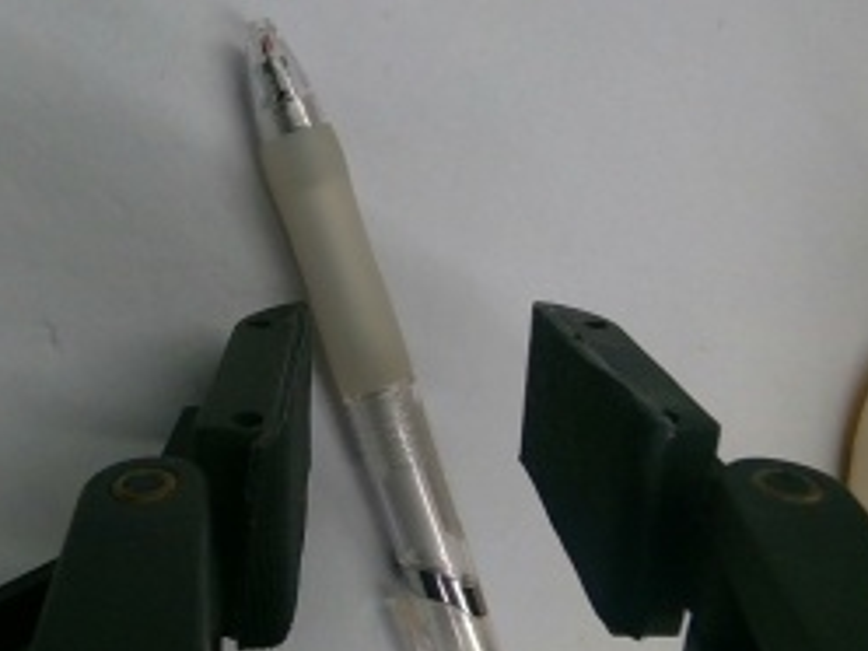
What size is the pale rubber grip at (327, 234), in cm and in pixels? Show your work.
Actual size ≈ 3.8 cm
Opposite edges: (294, 135), (379, 387)
Size in the image = √((379 − 294)² + (387 − 135)²) = 266 px
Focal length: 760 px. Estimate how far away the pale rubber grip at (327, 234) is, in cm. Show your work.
Depth = focal length × actual size ÷ size in the image = 760 × 3.8 ÷ 266 = 10.9 cm
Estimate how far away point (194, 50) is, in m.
0.104
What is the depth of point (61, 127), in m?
0.094
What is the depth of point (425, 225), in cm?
12.8
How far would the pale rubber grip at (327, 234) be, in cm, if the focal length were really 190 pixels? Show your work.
Depth = focal length × actual size ÷ size in the image = 190 × 3.8 ÷ 266 = 2.7 cm
